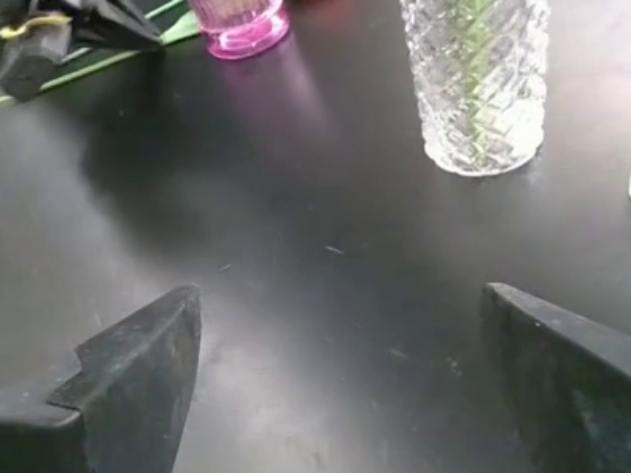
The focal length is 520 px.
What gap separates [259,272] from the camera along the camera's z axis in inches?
9.36

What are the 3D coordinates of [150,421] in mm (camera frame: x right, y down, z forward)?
(-25, 28, 79)

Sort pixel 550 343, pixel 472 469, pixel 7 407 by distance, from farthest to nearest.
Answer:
pixel 472 469
pixel 550 343
pixel 7 407

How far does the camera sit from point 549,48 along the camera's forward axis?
0.911 ft

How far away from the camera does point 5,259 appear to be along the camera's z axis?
29.2cm

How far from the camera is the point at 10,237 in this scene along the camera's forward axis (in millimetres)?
304

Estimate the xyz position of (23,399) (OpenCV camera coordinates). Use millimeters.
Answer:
(-35, 20, 62)

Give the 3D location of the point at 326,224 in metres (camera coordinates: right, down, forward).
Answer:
(0.005, -0.006, 0.244)

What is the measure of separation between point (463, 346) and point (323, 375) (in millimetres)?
54

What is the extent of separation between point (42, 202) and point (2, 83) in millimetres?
74

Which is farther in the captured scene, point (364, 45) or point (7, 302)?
point (364, 45)

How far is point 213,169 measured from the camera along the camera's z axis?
29.1 centimetres

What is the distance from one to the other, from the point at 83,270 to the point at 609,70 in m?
0.29

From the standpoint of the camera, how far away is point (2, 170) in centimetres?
35.2

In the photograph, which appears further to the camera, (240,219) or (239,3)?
(239,3)

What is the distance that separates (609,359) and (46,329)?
0.25 metres

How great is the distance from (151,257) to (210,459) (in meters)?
0.11

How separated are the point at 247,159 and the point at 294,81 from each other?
0.227ft

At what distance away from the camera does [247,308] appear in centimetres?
22.7

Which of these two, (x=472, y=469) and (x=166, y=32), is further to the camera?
(x=166, y=32)

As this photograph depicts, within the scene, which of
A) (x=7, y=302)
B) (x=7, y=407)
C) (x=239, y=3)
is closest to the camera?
(x=7, y=407)

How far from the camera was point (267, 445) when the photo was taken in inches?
7.43

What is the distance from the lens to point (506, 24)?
0.18 m
